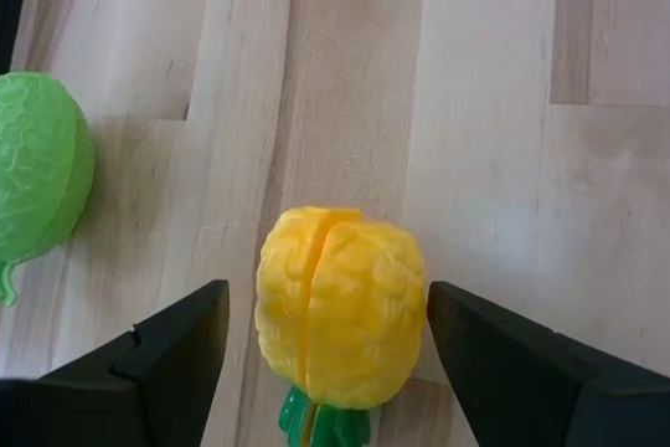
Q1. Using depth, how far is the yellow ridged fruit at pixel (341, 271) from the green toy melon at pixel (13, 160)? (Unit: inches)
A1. 4.4

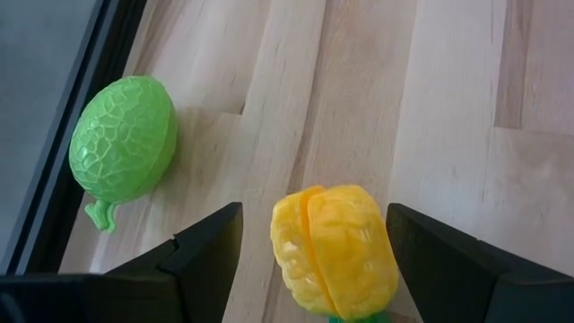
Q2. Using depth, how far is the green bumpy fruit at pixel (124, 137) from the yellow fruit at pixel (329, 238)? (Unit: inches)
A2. 4.2

